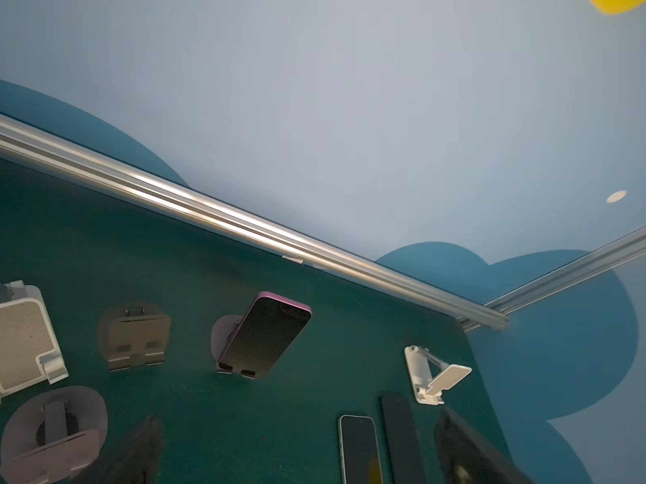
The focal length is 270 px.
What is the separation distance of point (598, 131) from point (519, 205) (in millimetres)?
129

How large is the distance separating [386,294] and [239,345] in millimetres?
435

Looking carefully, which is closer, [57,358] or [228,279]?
[57,358]

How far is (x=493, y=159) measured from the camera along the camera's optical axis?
1.469 ft

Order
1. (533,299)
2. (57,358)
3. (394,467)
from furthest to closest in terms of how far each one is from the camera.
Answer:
(533,299), (394,467), (57,358)

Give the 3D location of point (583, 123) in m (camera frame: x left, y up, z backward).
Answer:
(-0.350, 0.147, -0.420)

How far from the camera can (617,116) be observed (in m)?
0.418

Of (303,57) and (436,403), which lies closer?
(303,57)

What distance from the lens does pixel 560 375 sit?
623 millimetres

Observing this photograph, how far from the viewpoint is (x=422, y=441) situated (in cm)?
48.7

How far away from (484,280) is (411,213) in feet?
1.044

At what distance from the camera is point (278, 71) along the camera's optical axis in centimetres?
33.0

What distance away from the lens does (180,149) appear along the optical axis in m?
0.380

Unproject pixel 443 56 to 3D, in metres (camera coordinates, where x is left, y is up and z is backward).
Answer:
(-0.134, 0.193, -0.340)

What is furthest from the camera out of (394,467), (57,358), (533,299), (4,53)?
(533,299)

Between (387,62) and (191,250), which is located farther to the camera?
(191,250)

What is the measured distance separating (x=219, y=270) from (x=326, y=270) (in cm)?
23.8

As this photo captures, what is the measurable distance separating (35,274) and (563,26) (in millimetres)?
655

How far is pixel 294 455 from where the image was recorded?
0.352m

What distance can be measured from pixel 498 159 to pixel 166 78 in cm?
46.8

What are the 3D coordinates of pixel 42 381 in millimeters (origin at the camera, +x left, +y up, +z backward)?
(296, -136, -247)

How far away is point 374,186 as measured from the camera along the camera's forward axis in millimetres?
461

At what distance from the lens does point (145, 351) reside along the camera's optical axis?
28.6 centimetres
